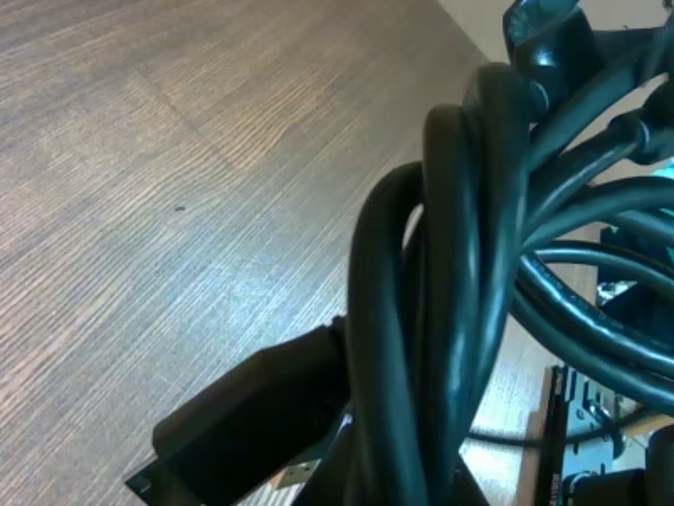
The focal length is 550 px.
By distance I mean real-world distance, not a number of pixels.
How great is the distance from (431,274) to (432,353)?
0.43 inches

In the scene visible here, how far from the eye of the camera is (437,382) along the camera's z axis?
7.2cm

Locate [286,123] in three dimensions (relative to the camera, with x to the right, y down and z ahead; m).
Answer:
(-0.040, -0.106, 0.457)

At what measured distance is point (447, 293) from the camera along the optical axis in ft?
0.242

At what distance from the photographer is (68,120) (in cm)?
34.7

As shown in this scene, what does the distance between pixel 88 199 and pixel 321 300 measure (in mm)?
162

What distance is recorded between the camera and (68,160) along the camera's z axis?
33.7 cm

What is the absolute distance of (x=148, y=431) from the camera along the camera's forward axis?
0.296m

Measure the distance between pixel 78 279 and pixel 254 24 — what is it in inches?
11.27

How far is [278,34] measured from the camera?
501 millimetres

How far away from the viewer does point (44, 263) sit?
304mm

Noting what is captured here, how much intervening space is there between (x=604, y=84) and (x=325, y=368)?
7.2 cm

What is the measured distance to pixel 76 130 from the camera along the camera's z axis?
0.348 meters

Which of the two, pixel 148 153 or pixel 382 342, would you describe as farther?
pixel 148 153

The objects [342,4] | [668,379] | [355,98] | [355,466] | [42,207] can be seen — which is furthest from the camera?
[342,4]

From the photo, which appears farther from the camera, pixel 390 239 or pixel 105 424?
pixel 105 424

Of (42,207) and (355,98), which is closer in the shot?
(42,207)

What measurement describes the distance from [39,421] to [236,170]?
0.205 metres

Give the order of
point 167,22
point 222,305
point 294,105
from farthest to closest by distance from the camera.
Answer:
point 294,105 → point 167,22 → point 222,305

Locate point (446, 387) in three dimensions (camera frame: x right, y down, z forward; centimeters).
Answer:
(1.5, 1.8, 7.2)

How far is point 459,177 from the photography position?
0.078 metres

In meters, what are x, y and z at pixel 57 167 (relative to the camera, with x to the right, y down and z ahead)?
(-0.159, -0.049, 0.331)

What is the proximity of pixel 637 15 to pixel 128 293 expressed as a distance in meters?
0.672
